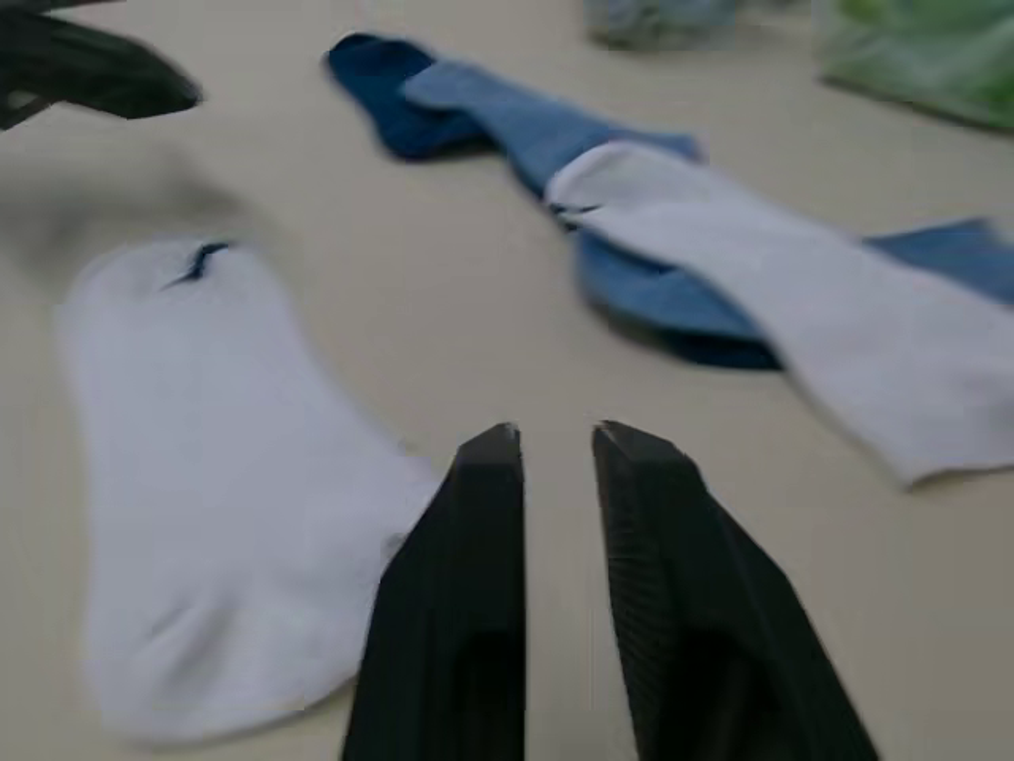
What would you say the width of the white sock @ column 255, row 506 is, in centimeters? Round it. Around 10 cm across.
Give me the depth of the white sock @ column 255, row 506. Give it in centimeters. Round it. Looks like 18 cm.
